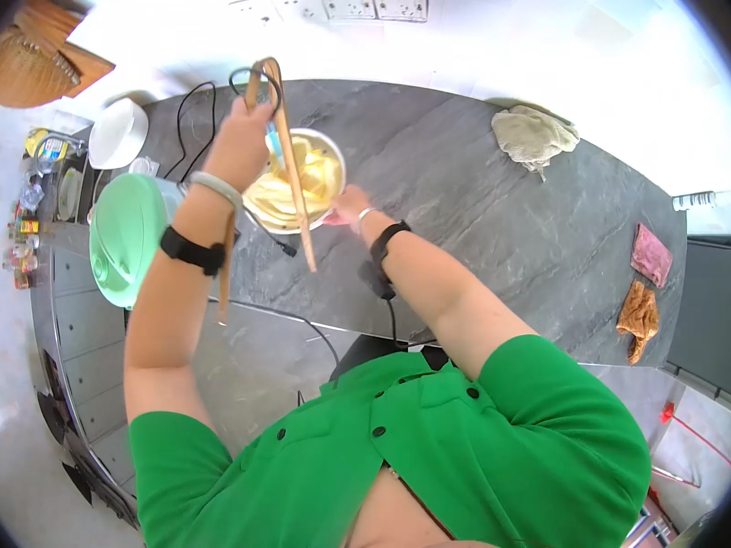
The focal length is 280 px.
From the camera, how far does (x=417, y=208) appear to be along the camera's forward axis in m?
0.60

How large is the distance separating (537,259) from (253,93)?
656 millimetres

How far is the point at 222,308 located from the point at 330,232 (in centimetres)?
36.7

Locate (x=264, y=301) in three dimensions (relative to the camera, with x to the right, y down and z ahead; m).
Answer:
(-0.242, 0.066, 0.644)

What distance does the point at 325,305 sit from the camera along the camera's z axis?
2.071 ft

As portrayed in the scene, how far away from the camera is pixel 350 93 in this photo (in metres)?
0.58

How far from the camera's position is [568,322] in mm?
587

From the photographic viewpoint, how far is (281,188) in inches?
21.13

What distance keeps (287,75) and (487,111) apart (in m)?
0.52

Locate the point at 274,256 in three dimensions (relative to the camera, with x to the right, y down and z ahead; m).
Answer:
(-0.212, -0.042, 0.634)

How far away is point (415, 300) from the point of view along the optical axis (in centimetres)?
36.0

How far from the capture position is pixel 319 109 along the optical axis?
598mm

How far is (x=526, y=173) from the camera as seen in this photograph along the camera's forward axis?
56.7 cm

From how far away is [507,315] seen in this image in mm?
257

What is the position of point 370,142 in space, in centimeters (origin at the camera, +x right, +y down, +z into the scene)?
(1.5, -30.1, 59.7)

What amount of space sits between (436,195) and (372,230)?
0.789ft

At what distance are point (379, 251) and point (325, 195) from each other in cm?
23.2

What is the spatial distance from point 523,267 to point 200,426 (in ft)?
2.18
